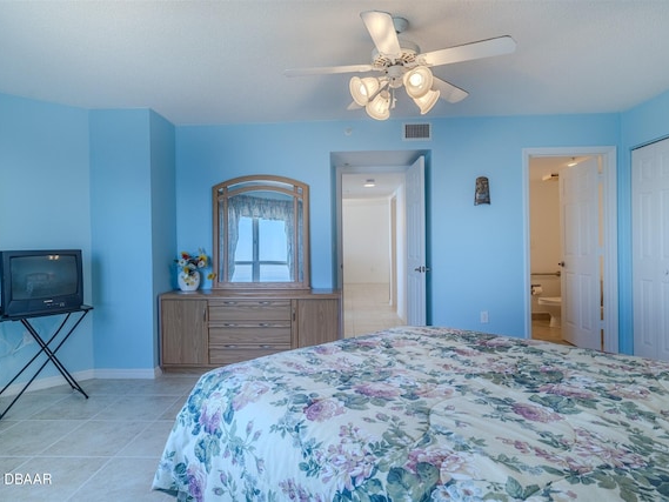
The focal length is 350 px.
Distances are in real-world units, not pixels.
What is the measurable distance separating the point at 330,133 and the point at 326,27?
1.58 m

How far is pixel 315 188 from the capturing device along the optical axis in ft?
11.9

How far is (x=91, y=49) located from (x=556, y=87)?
3378mm

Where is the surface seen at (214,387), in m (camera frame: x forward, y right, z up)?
(1.27, -0.43, -0.49)

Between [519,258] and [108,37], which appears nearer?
[108,37]

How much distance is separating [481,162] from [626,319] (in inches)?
80.2

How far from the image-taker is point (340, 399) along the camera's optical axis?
3.53 feet

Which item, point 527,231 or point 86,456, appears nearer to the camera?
point 86,456

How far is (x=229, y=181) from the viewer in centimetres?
359

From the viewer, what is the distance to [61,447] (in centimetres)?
210

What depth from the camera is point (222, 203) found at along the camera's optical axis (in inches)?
142

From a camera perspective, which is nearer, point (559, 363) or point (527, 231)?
point (559, 363)

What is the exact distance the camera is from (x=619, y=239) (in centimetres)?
345

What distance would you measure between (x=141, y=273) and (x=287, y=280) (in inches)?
53.0

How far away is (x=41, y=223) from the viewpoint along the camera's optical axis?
117 inches

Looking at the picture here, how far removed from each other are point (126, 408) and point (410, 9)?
3.19 meters

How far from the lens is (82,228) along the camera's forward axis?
10.4ft

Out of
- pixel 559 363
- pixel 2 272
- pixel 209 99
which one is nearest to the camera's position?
pixel 559 363

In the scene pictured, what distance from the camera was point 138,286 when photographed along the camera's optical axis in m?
3.19

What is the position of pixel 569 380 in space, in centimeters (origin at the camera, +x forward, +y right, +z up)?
(121, 81, -44)

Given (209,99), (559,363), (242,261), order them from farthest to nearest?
(242,261)
(209,99)
(559,363)

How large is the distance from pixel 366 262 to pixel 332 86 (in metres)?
7.36

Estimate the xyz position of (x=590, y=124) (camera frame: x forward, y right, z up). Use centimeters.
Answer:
(344, 249, 123)
